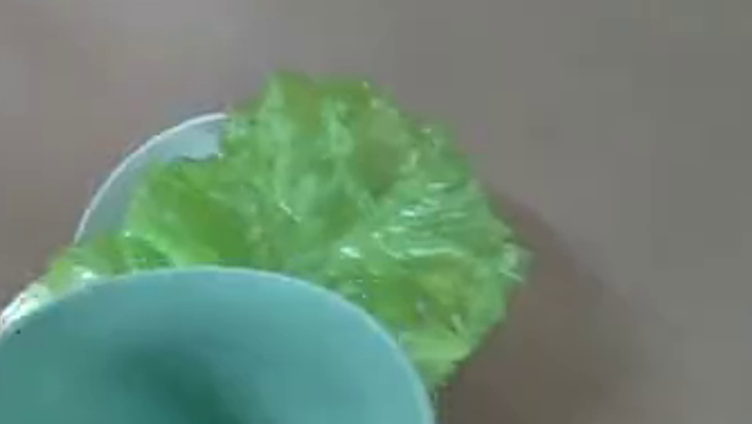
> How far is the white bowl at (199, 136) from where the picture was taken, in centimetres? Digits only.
29.1
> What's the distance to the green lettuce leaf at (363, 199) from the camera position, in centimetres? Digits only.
25.1
